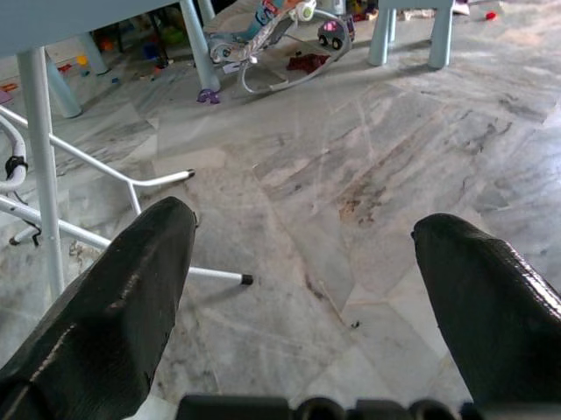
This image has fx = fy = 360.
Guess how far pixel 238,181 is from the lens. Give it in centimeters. 117.6 cm.
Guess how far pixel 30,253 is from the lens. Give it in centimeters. 108.3 cm.
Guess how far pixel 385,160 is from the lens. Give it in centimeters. 115.7 cm.
